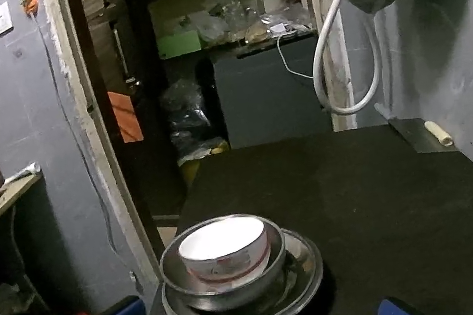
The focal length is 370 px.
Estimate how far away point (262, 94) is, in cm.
131.4
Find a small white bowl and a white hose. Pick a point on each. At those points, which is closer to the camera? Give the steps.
Small white bowl: at (223, 253), depth ≈ 32.2 cm
White hose: at (354, 109), depth ≈ 88.1 cm
Comparison: 32.2 < 88.1
Answer: small white bowl
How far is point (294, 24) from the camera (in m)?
1.328
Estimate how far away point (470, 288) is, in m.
0.318
